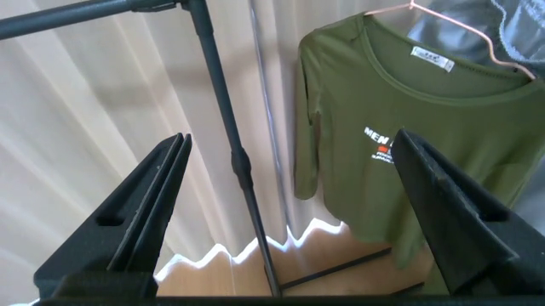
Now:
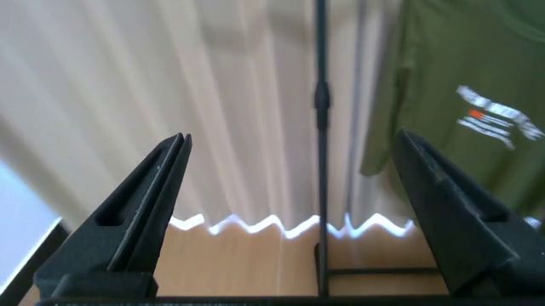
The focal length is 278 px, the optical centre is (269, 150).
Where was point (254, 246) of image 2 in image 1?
[205, 280]
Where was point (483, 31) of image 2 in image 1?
[373, 88]
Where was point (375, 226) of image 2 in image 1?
[315, 230]
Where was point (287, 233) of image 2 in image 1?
[235, 259]
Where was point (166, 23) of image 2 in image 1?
[49, 90]
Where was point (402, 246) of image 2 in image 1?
[341, 243]
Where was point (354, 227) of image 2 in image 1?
[296, 238]
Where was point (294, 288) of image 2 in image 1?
out of view
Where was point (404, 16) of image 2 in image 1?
[305, 68]
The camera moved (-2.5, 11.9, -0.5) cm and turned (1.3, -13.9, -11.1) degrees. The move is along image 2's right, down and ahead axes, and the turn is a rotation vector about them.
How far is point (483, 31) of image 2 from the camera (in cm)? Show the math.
In image 1: (373, 88)
Lens distortion: small
With the camera's turn undone = (373, 88) rotated by (-1.3, 13.9, 11.1) degrees = (470, 118)
Parallax in y = 118 − 31 = 87 px
Pixels from centre = 118 − 150 = -32 px
Depth = (focal length × move down − pixels from centre × move ahead) ÷ parallax = (278 × 11.9 − (-32) × (-0.5)) ÷ 87 = (3308.2 − 16) ÷ 87 = 3292.2 ÷ 87 = 37.8 cm
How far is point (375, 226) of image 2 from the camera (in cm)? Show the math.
In image 1: (315, 230)
Lens distortion: small
With the camera's turn undone = (315, 230) rotated by (-1.3, 13.9, 11.1) degrees = (370, 257)
Parallax in y = 257 − 226 = 31 px
Pixels from centre = 257 − 150 = 107 px
Depth = (focal length × move down − pixels from centre × move ahead) ÷ parallax = (278 × 11.9 − 107 × (-0.5)) ÷ 31 = (3308.2 − (-53.5)) ÷ 31 = 3361.7 ÷ 31 = 108.4 cm
